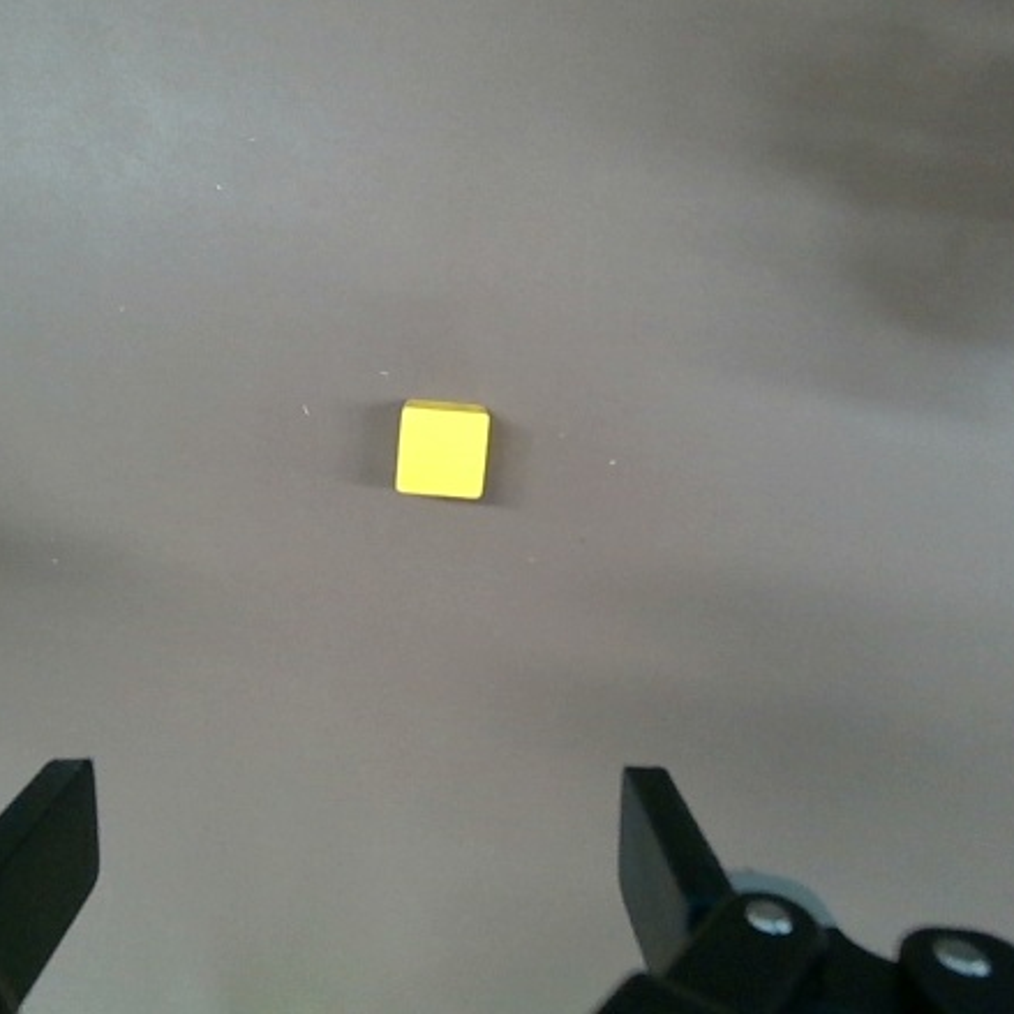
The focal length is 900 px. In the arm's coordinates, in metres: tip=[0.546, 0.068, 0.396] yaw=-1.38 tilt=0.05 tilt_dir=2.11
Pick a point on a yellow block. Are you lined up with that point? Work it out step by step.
Yellow block: pixel (442, 453)
Spot straight below the gripper: (433, 484)
Gap right in the picture ≈ 0.006 m
Gap up in the picture ≈ 0.018 m
Picture right, in the arm's axes = (cos(yaw), sin(yaw)) = (cos(-1.38), sin(-1.38)) = (0.190, -0.982)
Picture up, in the arm's axes = (-sin(yaw), cos(yaw)) = (0.982, 0.190)
Move = gap right · picture right + gap up · picture up = 0.006 · (0.190, -0.982) + 0.018 · (0.982, 0.190) = (0.019, -0.002) m
Target = tip + move = (0.546, 0.068) + (0.019, -0.002) = (0.565, 0.066) m
Length of the move = √(0.019² + (-0.002)²) = 0.019 m
Lined up (within 0.02 m)? 0.019 < 0.02, so yes
